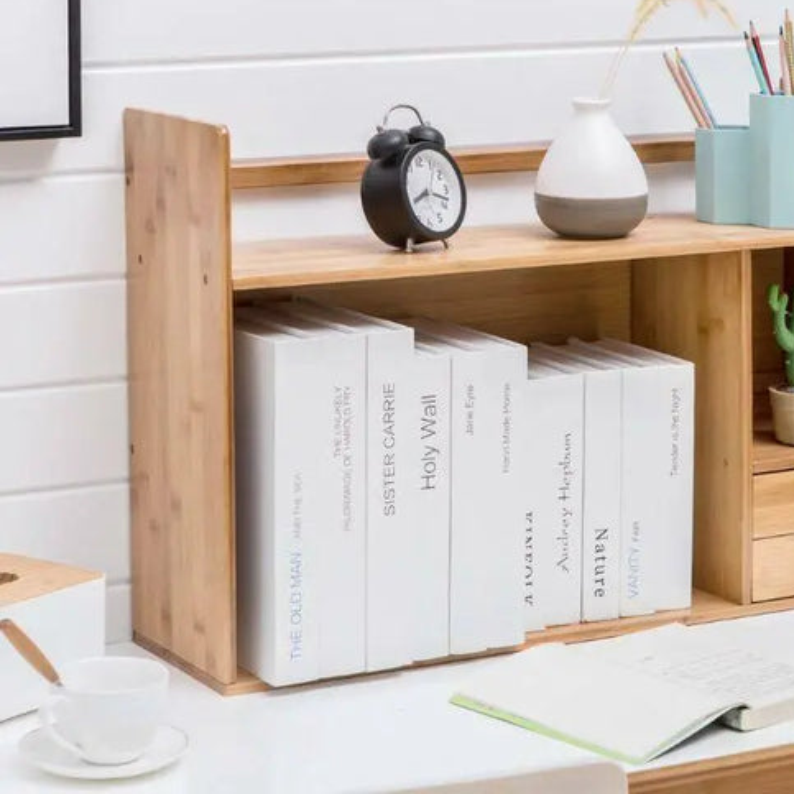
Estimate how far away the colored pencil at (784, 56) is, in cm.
300.8
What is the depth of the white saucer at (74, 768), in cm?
267.5
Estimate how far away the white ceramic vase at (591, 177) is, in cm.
293.7
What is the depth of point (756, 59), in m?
3.020
